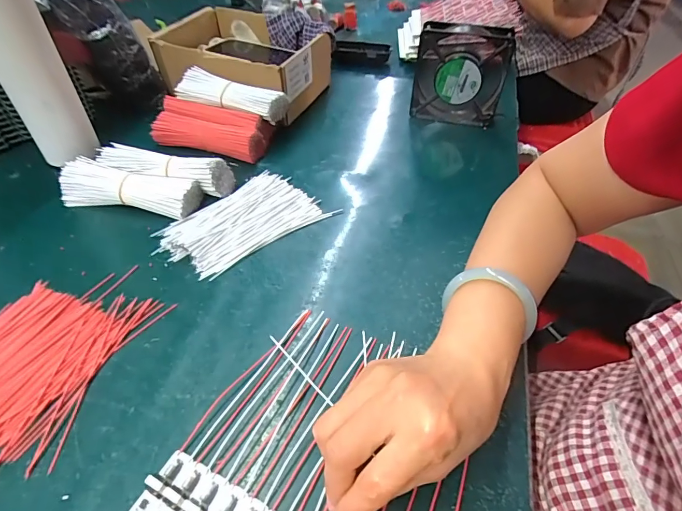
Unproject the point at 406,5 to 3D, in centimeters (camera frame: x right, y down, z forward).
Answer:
(16.7, -63.7, 102.7)

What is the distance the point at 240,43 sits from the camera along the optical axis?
0.716 meters

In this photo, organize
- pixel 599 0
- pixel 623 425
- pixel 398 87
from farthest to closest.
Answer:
pixel 599 0
pixel 398 87
pixel 623 425

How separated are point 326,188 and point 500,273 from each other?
24.4 centimetres

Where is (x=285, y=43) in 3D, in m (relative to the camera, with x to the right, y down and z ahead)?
(-0.093, -0.356, 0.673)

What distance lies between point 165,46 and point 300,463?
23.95 inches

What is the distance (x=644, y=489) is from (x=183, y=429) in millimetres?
308

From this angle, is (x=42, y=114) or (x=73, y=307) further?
(x=42, y=114)

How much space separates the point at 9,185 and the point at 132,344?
1.030 ft

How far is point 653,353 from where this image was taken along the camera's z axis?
0.217 m

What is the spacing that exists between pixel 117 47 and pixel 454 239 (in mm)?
534

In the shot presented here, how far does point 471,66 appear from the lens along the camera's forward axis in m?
0.522

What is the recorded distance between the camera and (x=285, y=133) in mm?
569

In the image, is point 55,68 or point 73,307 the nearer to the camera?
point 73,307

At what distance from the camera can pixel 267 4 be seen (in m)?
1.001

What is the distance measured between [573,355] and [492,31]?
0.475 meters

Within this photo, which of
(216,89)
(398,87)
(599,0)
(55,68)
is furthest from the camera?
(599,0)

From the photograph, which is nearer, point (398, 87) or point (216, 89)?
point (216, 89)

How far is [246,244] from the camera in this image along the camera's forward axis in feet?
1.333

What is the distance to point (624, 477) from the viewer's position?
26.0 cm

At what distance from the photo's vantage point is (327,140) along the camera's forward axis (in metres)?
0.564

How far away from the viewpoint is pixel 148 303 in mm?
353

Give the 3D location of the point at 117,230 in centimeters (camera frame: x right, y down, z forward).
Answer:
(-24.3, -2.7, 43.3)
